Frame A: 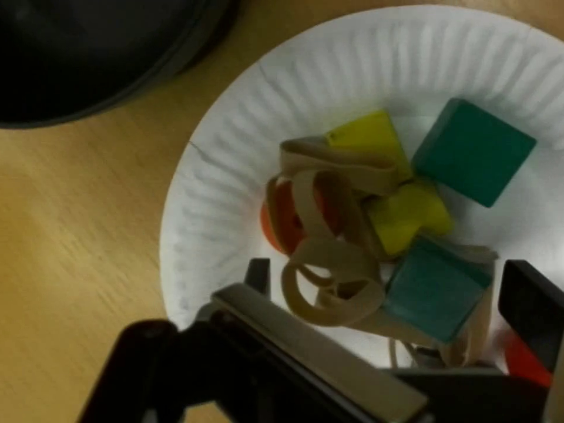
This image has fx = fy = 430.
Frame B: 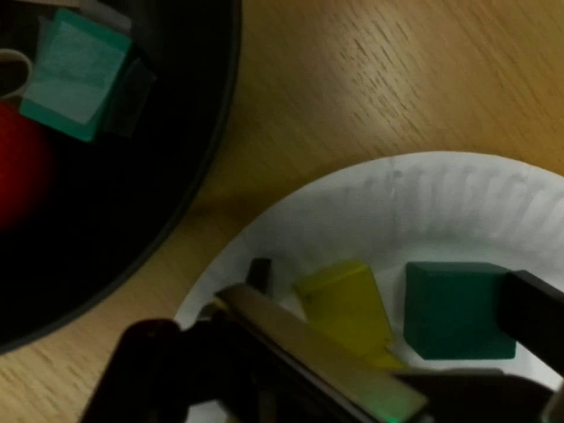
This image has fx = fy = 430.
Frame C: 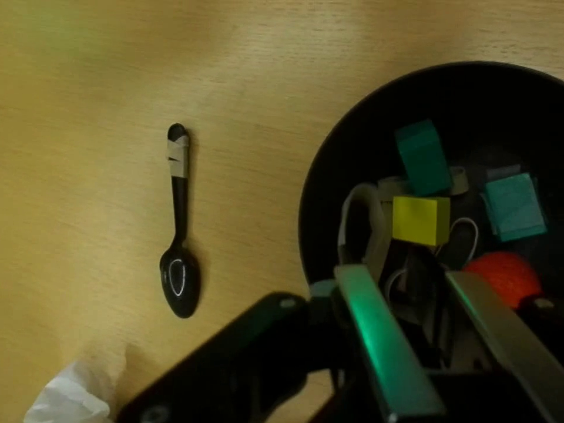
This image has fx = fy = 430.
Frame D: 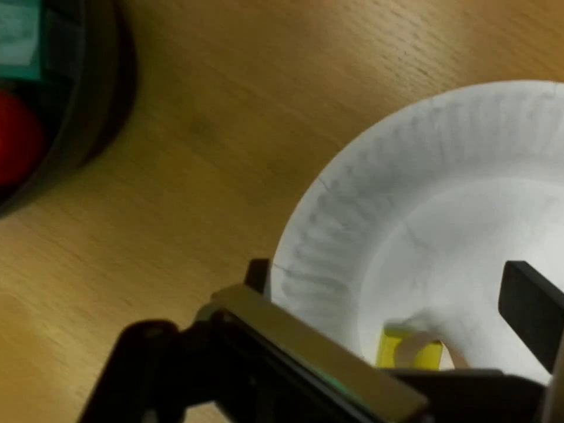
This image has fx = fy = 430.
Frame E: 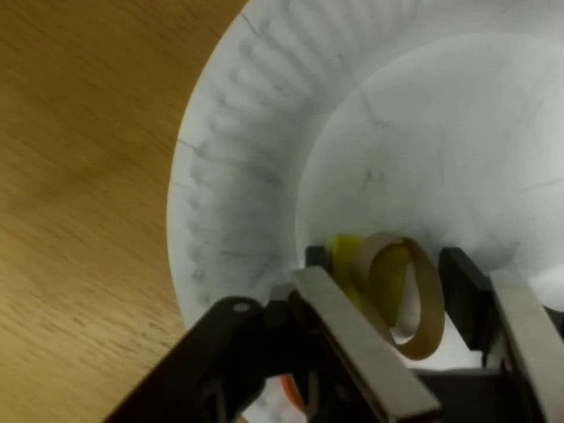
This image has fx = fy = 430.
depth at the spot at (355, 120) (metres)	0.16
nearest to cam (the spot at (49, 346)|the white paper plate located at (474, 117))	white paper plate located at (474, 117)
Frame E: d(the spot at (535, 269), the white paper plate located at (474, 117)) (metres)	0.06
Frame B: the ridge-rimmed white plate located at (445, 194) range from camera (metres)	0.16
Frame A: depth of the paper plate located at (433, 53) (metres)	0.18
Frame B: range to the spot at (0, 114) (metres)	0.14
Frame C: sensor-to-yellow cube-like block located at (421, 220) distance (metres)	0.26
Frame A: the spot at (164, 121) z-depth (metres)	0.21
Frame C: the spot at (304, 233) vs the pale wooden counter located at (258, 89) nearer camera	spot at (304, 233)
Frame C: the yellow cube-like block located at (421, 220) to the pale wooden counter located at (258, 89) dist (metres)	0.17
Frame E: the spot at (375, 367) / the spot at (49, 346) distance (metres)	0.16
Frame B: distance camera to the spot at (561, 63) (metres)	0.17
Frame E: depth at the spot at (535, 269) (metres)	0.16
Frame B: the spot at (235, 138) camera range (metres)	0.17
